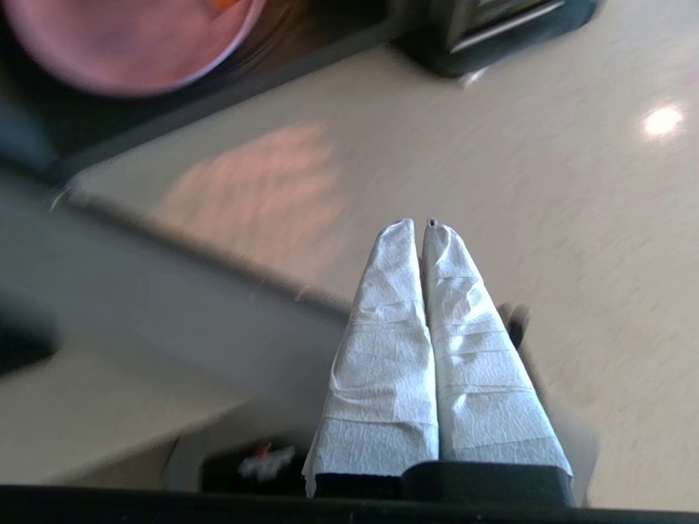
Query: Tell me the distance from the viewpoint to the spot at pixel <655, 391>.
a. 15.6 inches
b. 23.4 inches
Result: a.
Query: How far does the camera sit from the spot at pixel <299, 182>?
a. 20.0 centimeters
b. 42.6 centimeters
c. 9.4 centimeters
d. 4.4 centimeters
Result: b.
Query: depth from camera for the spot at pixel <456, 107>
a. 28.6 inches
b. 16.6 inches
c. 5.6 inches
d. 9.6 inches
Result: b.
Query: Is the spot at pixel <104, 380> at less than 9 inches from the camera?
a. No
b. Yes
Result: a.
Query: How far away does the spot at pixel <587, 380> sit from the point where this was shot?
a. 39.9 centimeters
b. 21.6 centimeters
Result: a.
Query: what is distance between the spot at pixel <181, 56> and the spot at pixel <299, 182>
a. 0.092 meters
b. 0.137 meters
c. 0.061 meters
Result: b.
